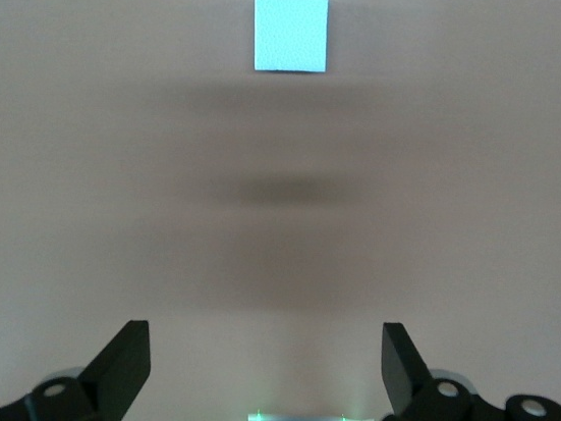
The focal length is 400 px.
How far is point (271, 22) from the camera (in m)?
0.33
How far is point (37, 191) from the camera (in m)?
0.45
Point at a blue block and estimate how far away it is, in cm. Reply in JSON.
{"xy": [290, 22], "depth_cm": 33.0}
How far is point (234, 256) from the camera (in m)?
0.48
